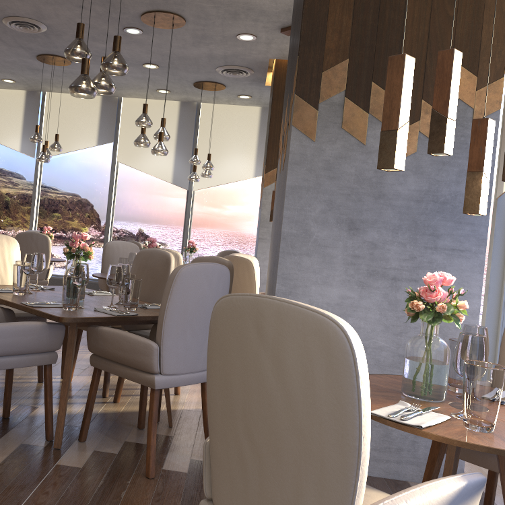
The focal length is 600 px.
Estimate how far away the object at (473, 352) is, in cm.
173.5
